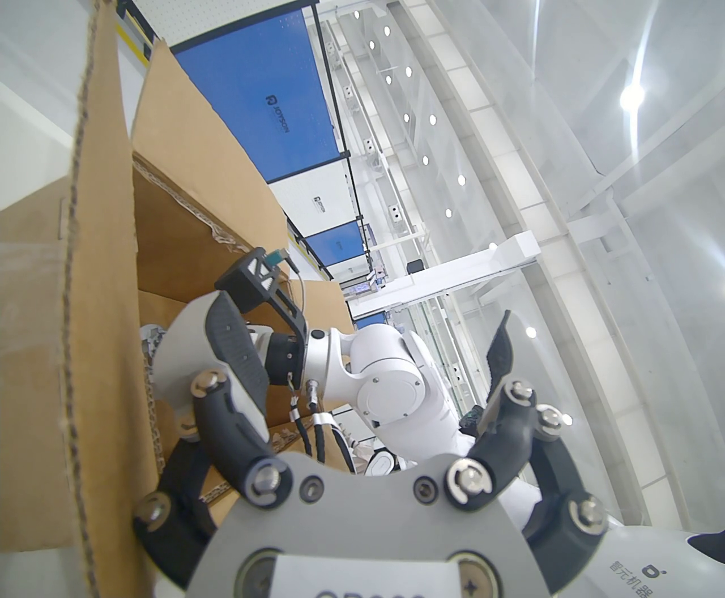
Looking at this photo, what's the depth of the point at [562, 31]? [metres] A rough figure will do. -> 3.56 m
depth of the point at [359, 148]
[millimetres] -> 7041 mm
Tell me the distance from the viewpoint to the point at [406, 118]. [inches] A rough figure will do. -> 288 in
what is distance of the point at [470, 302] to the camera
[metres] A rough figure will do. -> 7.08 m
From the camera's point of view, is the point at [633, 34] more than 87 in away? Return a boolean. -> true
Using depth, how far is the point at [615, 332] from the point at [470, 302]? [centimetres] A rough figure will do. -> 319 cm
